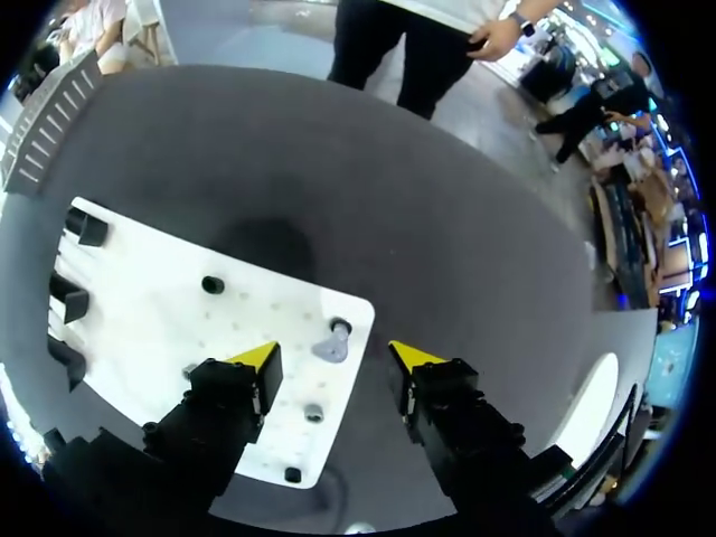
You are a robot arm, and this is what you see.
1. What's the depth of pixel (404, 395) in this frame?
[A] 135 mm
[B] 84 mm
B
2. What's the depth of pixel (304, 247) in this frame?
[A] 146 mm
[B] 79 mm
[C] 271 mm
A
3. What's the depth of pixel (495, 100) in this frame?
[A] 2115 mm
[B] 1211 mm
B
4. What's the depth of pixel (457, 276) in this frame?
[A] 162 mm
[B] 91 mm
A
5. What's the depth of pixel (365, 203) in this frame?
[A] 76 mm
[B] 158 mm
[C] 17 mm
[D] 36 mm
B
6. What's the depth of pixel (525, 128) in this frame?
[A] 1237 mm
[B] 384 mm
[C] 214 mm
[D] 690 mm
A
